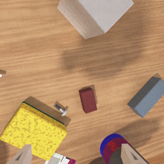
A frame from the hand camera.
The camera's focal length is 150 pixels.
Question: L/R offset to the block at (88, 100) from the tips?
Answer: 1.9 centimeters right

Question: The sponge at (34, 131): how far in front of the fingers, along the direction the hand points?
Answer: 10.4 centimeters

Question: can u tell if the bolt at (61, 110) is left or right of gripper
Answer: left

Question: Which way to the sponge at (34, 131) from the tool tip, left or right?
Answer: left

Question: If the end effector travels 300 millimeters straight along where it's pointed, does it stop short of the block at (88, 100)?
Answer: nope

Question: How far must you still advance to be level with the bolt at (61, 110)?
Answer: 13.8 centimeters

